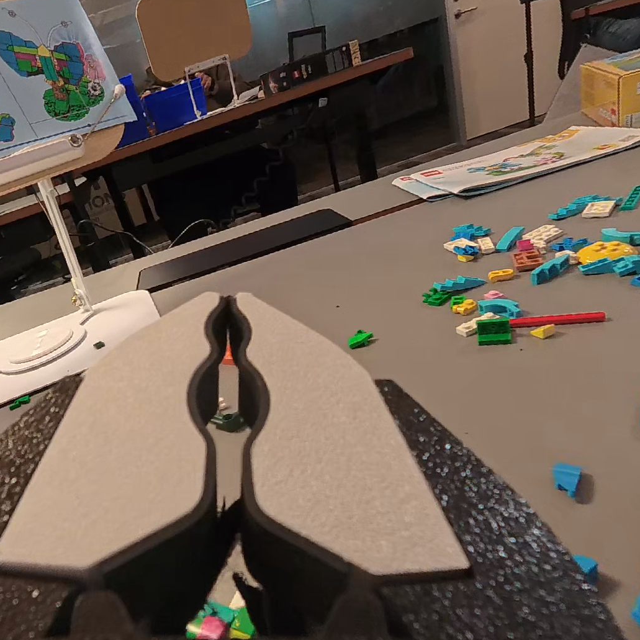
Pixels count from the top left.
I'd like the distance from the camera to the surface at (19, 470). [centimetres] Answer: 7 cm
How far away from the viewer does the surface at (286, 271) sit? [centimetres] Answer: 48 cm
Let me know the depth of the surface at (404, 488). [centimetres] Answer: 8 cm
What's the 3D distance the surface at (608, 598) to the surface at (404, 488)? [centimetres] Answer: 12 cm
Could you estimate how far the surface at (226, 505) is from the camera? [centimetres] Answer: 22 cm
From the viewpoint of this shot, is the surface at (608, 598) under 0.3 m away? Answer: yes
